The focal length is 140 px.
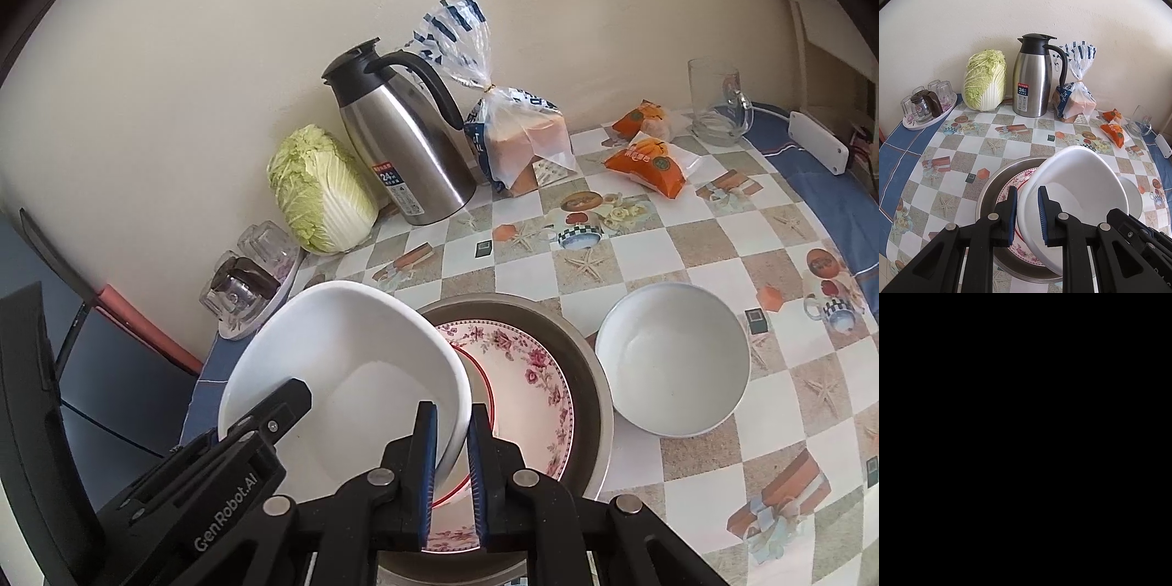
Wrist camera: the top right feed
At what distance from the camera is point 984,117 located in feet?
1.48

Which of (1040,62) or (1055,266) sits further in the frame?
(1040,62)

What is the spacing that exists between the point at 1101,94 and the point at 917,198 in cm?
72.6

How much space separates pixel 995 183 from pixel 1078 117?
0.34 meters

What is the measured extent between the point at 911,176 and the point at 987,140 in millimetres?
247

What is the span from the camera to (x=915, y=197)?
0.24 meters

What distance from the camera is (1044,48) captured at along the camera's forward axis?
32.0 centimetres

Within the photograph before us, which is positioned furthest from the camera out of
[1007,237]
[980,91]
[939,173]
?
[980,91]

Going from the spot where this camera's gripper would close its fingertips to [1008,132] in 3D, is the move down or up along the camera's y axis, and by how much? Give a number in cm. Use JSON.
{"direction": "up", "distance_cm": 8.4}

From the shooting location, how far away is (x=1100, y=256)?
0.147 ft

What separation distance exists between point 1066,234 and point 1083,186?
88mm

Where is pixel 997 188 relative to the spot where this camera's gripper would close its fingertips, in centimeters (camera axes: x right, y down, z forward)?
(-4.9, 3.0, 9.8)

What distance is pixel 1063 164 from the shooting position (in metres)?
0.12

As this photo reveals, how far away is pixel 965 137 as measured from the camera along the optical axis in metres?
0.38

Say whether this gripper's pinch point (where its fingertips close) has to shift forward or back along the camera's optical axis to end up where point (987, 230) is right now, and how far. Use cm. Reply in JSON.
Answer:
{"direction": "back", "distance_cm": 6.4}

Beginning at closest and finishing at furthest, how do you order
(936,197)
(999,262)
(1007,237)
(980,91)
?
(1007,237) < (999,262) < (936,197) < (980,91)

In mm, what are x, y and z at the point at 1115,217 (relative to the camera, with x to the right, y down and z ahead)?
(88, 67, 100)

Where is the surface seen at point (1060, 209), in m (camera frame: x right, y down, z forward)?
(0.023, 0.042, 0.083)

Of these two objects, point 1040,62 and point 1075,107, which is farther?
point 1075,107

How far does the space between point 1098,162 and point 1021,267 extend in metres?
0.17

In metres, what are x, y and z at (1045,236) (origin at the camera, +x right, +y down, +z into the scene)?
(0.011, 0.050, 0.065)

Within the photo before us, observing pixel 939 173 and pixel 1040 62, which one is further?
pixel 1040 62

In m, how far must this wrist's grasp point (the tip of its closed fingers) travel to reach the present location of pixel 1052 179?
0.03

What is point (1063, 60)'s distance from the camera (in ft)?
1.04

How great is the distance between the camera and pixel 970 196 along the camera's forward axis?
266 mm

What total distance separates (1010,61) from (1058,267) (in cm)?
57.2

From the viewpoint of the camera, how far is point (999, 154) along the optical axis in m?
0.35
